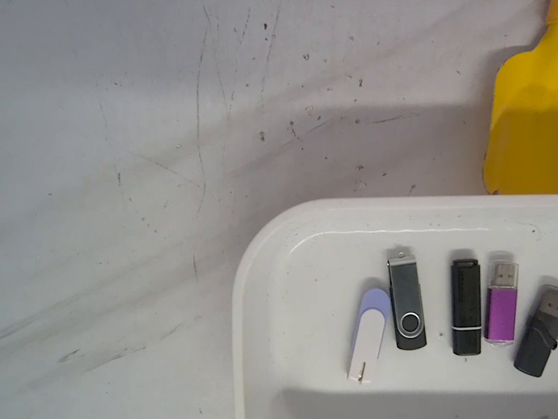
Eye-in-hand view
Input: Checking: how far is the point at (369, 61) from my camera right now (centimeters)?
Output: 24.9 centimeters
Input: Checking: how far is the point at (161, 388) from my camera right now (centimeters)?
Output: 26.2 centimeters
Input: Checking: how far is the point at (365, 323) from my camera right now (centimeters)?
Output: 24.0 centimeters
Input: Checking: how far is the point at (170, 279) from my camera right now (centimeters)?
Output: 26.2 centimeters
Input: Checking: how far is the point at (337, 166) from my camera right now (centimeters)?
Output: 25.0 centimeters
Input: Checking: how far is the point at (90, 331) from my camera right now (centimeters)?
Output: 26.8 centimeters
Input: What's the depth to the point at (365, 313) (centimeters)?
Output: 24.0 centimeters
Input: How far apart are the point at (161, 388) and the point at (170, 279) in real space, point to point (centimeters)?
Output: 7.1 centimeters
